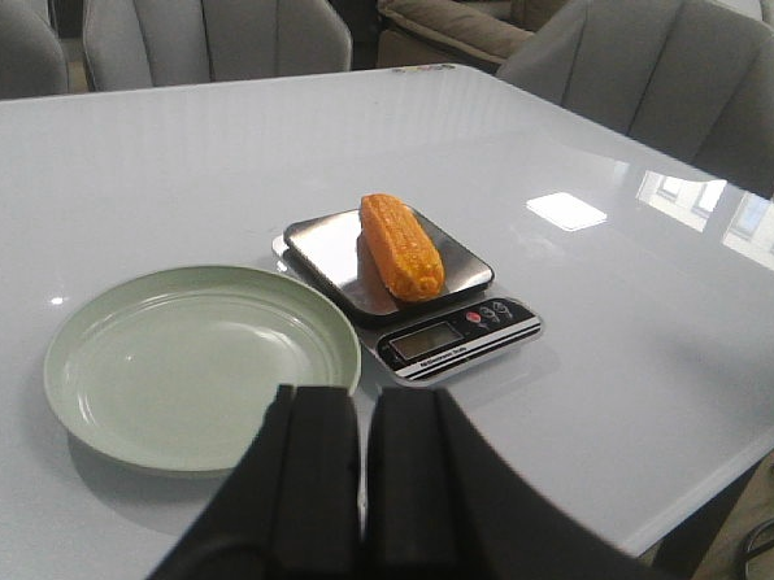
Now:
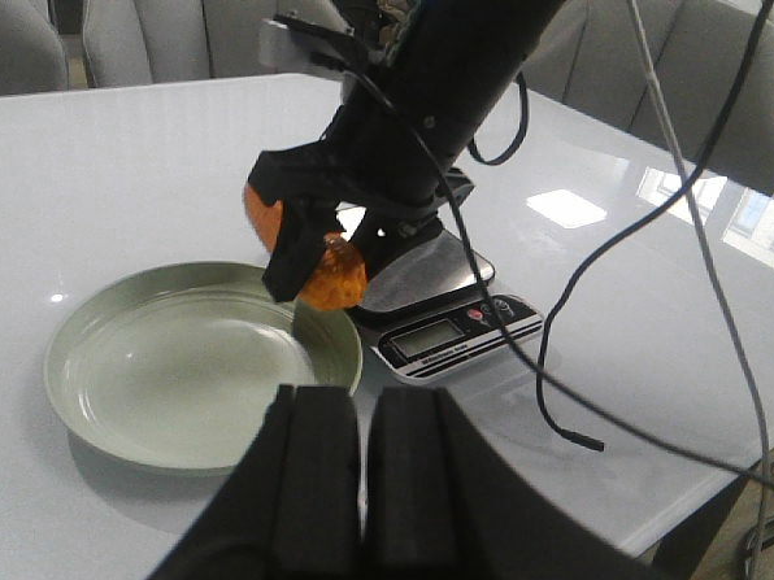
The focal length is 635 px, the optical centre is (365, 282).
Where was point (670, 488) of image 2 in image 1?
[669, 490]
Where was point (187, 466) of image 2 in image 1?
[186, 468]
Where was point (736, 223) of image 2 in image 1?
[736, 226]
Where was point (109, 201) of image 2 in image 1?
[109, 204]
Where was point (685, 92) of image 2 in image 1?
[684, 95]
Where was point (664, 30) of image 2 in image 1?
[663, 31]
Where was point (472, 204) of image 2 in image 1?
[471, 206]
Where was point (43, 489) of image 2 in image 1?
[43, 491]
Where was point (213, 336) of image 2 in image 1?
[213, 339]
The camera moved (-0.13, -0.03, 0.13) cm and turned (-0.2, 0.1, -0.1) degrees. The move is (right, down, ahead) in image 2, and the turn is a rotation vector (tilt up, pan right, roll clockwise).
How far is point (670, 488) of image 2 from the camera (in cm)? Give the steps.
Same point in image 1: (669, 490)
Lens distortion: small
Corrected for the turn = (669, 490) rotated by (0.2, -0.1, 0.1) degrees = (667, 488)
Disparity in x = 667 - 670 = -3 px, too small to triangulate
Depth ~ 40.7 cm
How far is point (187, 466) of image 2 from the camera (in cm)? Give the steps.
Same point in image 1: (186, 468)
Lens distortion: small
Corrected for the turn = (186, 468) rotated by (0.2, -0.1, 0.1) degrees = (185, 465)
Disparity in x = 185 - 187 = -2 px, too small to triangulate
Depth ~ 34.1 cm
